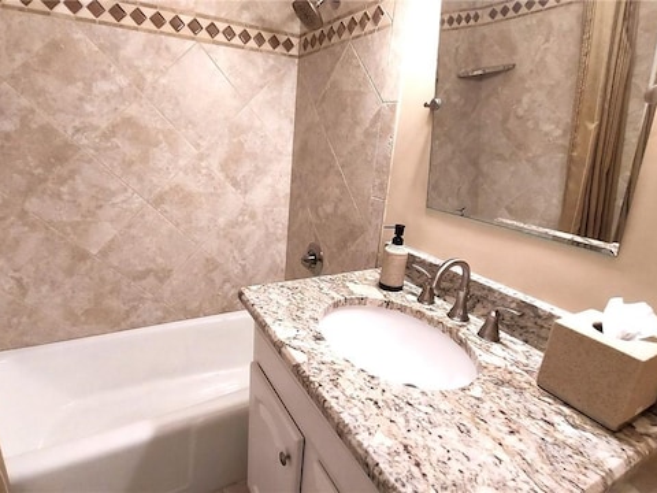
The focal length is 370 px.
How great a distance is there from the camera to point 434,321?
900mm

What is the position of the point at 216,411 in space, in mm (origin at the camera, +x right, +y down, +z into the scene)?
(-351, 514, 1133)

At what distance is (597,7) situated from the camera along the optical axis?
73 centimetres

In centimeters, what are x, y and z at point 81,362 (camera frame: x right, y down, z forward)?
(-103, 48, 146)

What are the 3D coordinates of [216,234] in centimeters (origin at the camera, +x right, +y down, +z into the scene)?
(-52, -5, 167)

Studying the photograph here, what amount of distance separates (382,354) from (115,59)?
4.40 feet

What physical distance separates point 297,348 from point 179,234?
1.08m

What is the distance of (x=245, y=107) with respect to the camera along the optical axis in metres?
1.56

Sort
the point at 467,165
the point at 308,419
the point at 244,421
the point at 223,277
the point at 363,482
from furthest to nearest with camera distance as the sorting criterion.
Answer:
the point at 223,277 → the point at 244,421 → the point at 467,165 → the point at 308,419 → the point at 363,482

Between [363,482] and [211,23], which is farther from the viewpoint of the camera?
[211,23]

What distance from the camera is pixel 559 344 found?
0.64m

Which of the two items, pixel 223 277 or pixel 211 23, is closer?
pixel 211 23

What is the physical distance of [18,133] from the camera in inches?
46.7

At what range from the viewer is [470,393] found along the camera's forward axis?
64 cm

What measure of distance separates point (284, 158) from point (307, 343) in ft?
3.87

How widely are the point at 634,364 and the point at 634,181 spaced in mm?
325

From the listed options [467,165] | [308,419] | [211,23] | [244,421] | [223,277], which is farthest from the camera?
[223,277]

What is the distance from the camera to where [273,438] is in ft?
2.77

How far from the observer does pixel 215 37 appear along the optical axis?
143 centimetres

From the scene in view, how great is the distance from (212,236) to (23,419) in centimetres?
99

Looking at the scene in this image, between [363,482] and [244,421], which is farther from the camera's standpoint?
[244,421]

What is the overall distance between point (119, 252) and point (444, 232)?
1.25 metres

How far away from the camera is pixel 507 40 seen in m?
0.88
